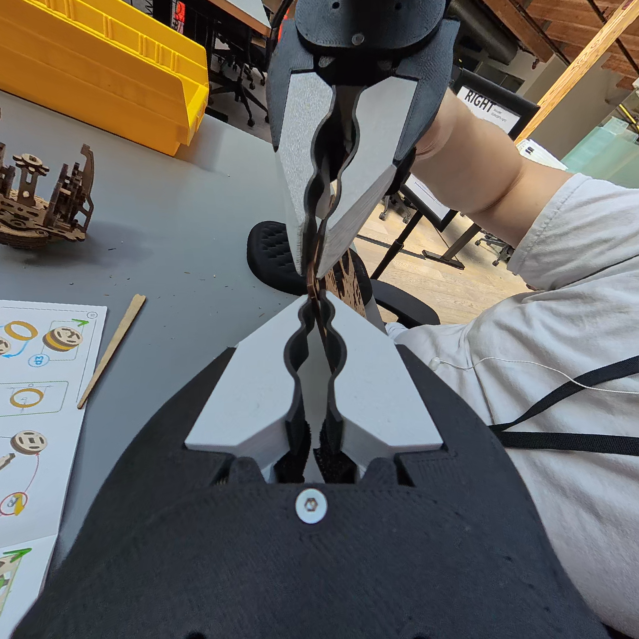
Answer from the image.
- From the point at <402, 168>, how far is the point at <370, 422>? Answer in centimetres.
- Straight line: 12.8 centimetres.
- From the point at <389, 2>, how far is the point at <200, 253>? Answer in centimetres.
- Straight line: 25.7 centimetres.
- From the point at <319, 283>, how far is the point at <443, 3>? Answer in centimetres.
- Straight line: 13.9 centimetres.
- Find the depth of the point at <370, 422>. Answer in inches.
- 2.7 inches from the camera.
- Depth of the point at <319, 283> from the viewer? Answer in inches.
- The camera is 5.7 inches from the point at <319, 283>.
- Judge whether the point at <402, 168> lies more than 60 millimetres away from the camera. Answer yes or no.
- Yes.
